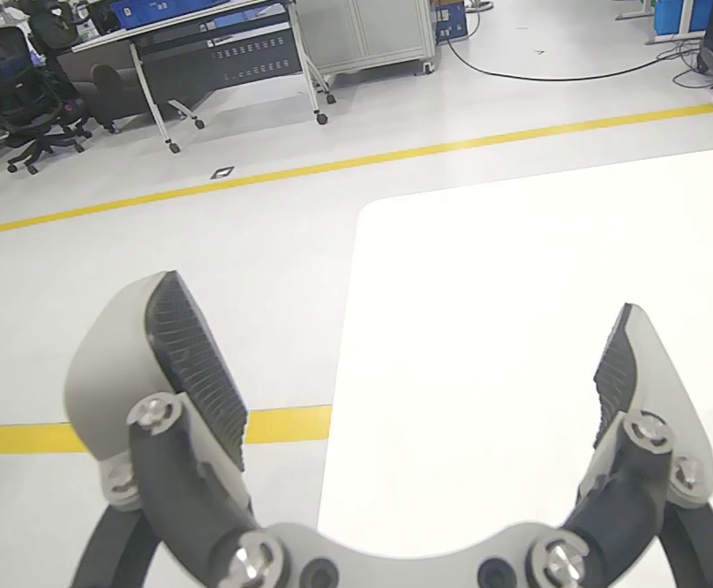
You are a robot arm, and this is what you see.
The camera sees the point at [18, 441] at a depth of 1.53 m.
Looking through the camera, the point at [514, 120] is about 2.16 m away.
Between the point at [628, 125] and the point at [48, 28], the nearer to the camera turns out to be the point at [628, 125].
